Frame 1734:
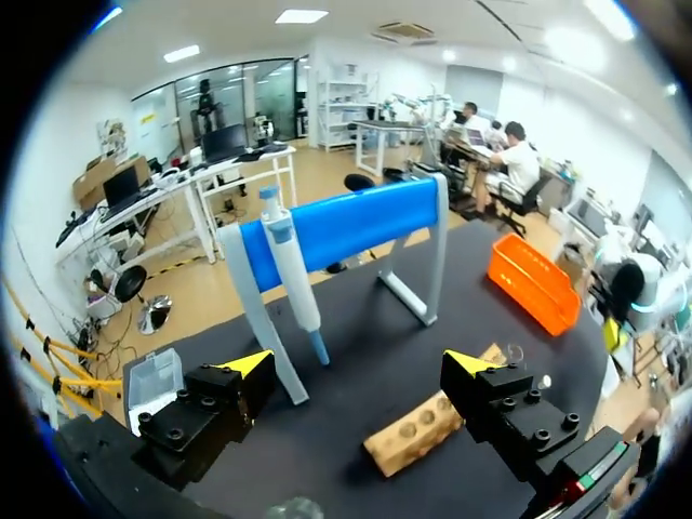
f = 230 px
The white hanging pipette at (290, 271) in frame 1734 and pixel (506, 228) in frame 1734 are 109.4 inches apart.
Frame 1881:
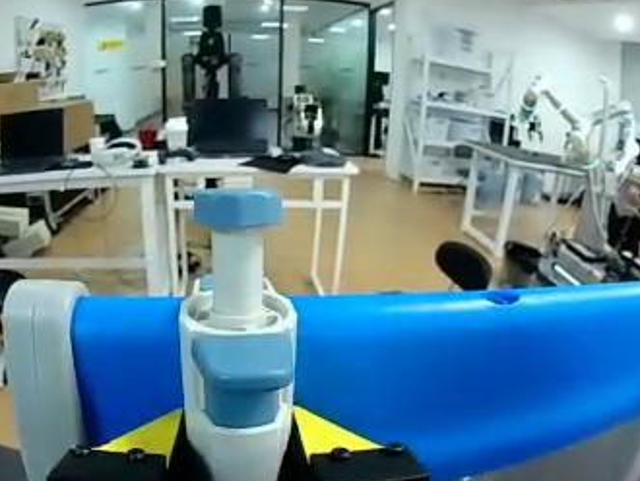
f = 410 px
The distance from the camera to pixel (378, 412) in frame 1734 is 12.2 inches.
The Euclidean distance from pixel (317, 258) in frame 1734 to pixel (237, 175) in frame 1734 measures 110.9 inches.
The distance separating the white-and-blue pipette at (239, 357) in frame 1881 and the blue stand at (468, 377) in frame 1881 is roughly 3.2 inches.
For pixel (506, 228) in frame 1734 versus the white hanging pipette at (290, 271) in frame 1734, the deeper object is pixel (506, 228) in frame 1734.
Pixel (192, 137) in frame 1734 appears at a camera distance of 136.8 inches.
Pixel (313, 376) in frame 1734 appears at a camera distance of 13.8 inches.
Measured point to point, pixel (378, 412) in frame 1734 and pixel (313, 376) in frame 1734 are 4.9 inches apart.
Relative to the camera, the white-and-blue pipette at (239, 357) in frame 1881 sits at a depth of 2.9 inches.
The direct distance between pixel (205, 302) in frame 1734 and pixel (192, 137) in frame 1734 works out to 184.1 inches.
